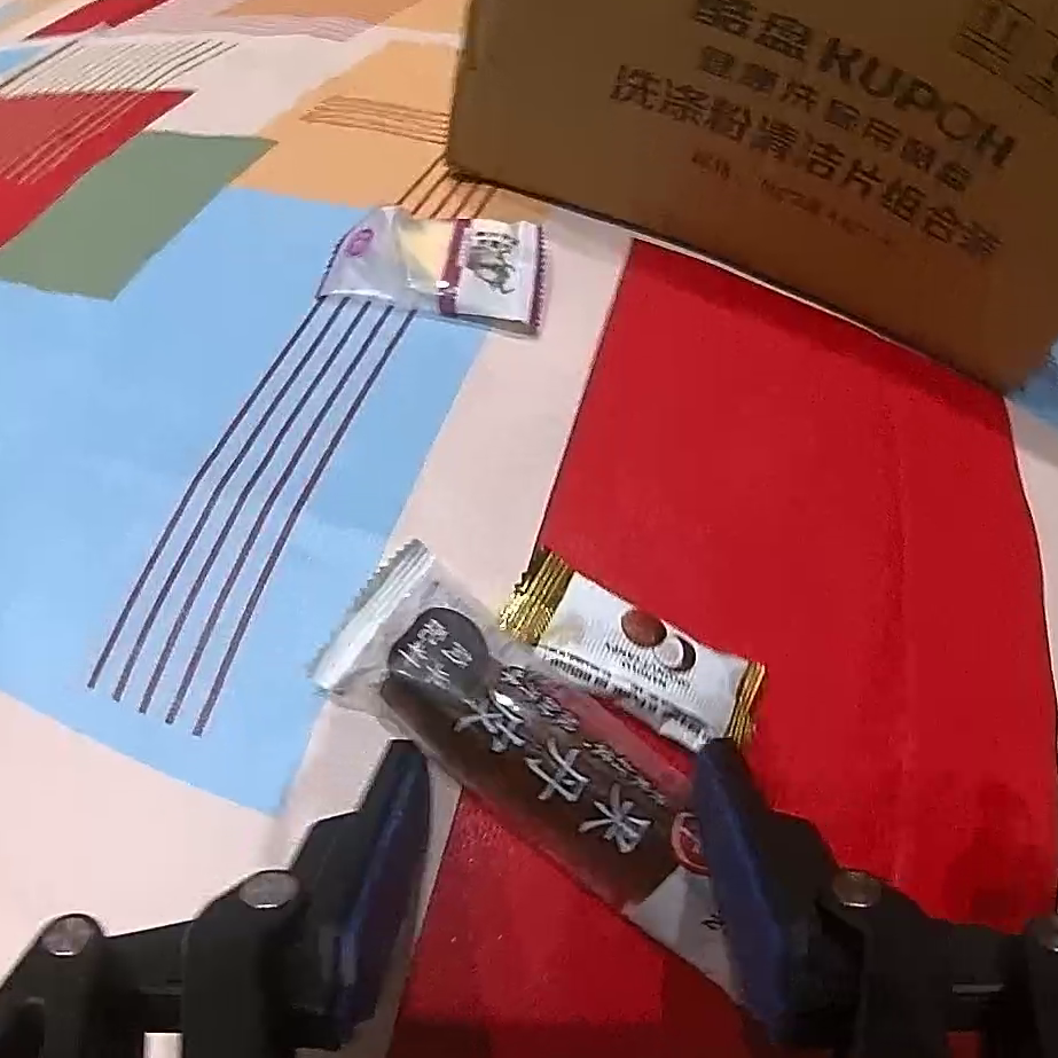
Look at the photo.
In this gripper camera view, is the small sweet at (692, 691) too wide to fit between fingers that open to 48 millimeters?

no

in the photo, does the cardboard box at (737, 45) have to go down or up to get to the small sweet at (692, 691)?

down

